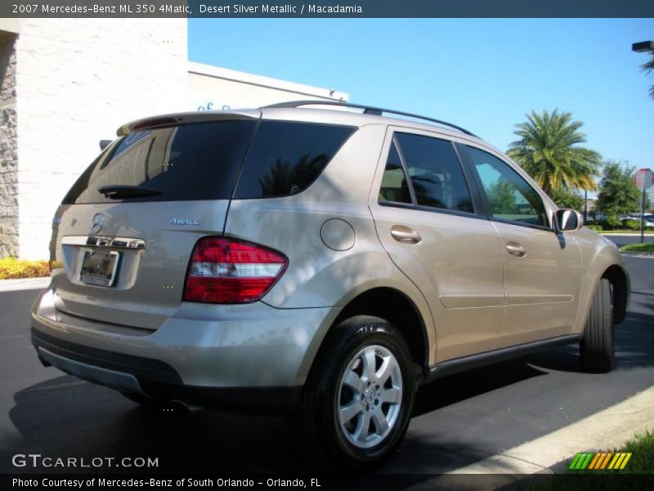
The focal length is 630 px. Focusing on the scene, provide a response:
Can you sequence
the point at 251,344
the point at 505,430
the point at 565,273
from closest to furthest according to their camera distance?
the point at 251,344
the point at 505,430
the point at 565,273

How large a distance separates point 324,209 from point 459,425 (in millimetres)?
1847

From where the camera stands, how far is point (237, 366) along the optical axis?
2734 millimetres

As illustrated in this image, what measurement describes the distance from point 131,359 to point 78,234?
2.97 feet

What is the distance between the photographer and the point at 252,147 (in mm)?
3037

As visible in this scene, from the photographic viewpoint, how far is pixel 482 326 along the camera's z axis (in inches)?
156

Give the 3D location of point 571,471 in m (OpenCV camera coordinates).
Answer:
(1.23, 1.13, 3.16)

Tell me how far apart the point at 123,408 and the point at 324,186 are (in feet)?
7.33

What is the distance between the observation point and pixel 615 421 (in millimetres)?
4020

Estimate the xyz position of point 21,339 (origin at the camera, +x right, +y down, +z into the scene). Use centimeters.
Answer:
(-322, 99, 666)

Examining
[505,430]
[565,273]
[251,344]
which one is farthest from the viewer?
[565,273]

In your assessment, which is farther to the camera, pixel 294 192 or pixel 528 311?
pixel 528 311

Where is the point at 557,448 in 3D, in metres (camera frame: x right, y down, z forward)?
(1.29, 1.14, 3.54)

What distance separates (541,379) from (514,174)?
5.77ft

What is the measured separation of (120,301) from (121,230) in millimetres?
351

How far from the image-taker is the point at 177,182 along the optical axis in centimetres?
307

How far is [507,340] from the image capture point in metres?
4.23

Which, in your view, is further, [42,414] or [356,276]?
[42,414]

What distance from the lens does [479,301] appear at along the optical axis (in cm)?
391

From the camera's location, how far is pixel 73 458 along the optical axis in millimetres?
3402

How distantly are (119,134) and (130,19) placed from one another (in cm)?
1276

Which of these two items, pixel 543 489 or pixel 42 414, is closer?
pixel 543 489

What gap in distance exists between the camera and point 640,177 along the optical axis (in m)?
23.6
